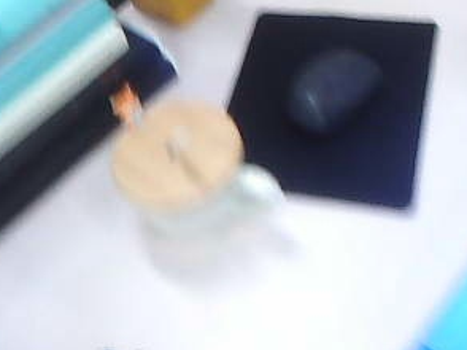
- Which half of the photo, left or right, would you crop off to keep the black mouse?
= left
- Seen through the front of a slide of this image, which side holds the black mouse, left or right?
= right
